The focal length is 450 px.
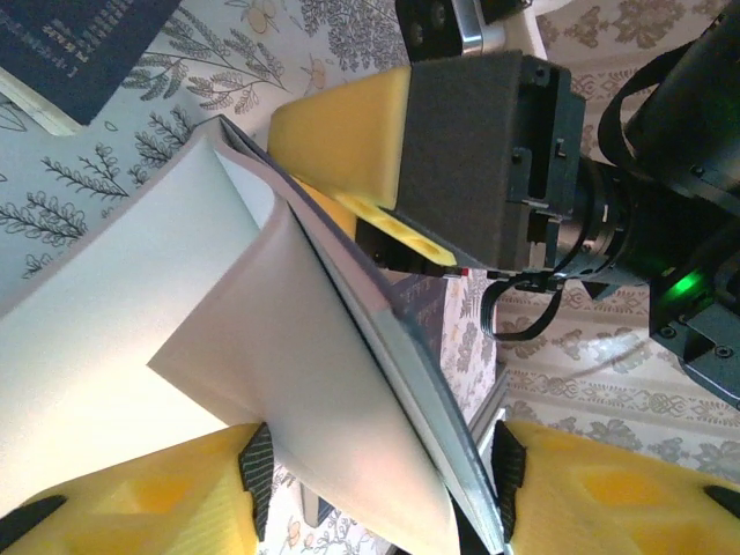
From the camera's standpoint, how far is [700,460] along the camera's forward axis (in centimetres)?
61.0

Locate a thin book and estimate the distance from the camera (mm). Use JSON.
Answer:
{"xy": [230, 301], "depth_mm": 91}

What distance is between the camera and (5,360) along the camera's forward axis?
0.126m

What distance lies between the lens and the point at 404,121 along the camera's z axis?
0.109 metres

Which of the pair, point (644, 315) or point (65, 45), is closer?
point (65, 45)

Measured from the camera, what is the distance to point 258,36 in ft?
0.661

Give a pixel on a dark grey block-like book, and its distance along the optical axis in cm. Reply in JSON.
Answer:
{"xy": [423, 361], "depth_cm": 8.2}

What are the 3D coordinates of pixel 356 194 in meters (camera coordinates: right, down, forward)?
(-0.004, -0.021, 0.113)

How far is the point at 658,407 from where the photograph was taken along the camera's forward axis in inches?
24.35

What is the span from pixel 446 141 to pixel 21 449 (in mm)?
150

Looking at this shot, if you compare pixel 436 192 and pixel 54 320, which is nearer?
pixel 436 192

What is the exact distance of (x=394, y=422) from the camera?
0.326 ft

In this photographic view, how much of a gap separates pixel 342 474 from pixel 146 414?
0.332 feet

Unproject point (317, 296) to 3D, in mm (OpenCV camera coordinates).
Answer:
(-12, 4, 94)

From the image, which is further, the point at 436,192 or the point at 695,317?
the point at 695,317

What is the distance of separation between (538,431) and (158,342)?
0.141m

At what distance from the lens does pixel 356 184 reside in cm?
11.1

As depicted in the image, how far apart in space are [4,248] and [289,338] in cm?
9.3

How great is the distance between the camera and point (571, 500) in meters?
0.061
